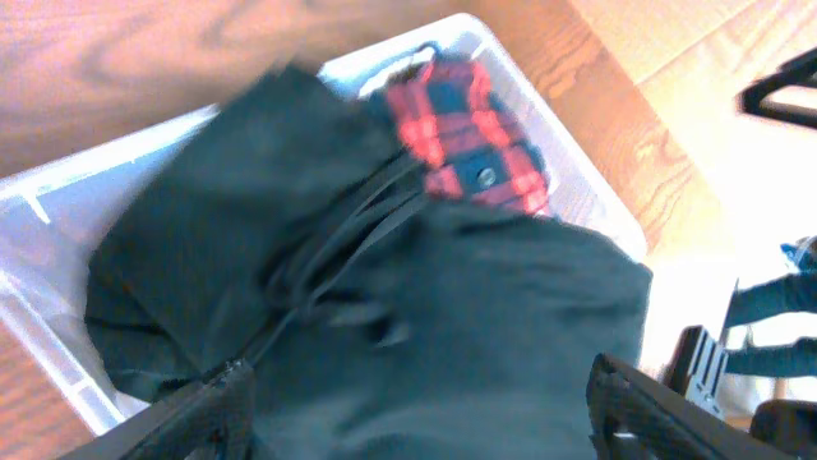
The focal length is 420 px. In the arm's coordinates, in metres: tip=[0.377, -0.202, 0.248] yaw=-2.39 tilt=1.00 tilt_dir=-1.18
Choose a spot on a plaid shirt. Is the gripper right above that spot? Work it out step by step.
Plaid shirt: at (461, 133)
Where the gripper would land: (239, 410)
Error right in the image ≈ 0.099 m
Error up in the image ≈ 0.182 m
Image right, in the arm's axes = (cos(yaw), sin(yaw)) = (cos(-2.39), sin(-2.39)) = (-0.731, -0.683)
Image up, in the arm's axes = (-sin(yaw), cos(yaw)) = (0.683, -0.731)
Move = error right × image right + error up × image up = 0.099 × (-0.731, -0.683) + 0.182 × (0.683, -0.731) = (0.052, -0.201) m
Goal = tip + move = (0.377, -0.202) + (0.052, -0.201) = (0.429, -0.403) m
Length of the move = √(0.052² + (-0.201)²) = 0.208 m
Lined up (within 0.02 m)? 0.208 ≥ 0.02, so no
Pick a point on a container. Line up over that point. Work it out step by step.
Container: at (64, 199)
Where the gripper would land: (239, 410)
Error right in the image ≈ -0.110 m
Error up in the image ≈ 0.085 m
Image right, in the arm's axes = (cos(yaw), sin(yaw)) = (cos(-2.39), sin(-2.39)) = (-0.731, -0.683)
Image up, in the arm's axes = (-sin(yaw), cos(yaw)) = (0.683, -0.731)
Move = error right × image right + error up × image up = -0.110 × (-0.731, -0.683) + 0.085 × (0.683, -0.731) = (0.138, 0.013) m
Goal = tip + move = (0.377, -0.202) + (0.138, 0.013) = (0.515, -0.189) m
Length of the move = √(0.138² + 0.013²) = 0.139 m
Lined up already (within 0.02 m)? 0.139 ≥ 0.02, so no
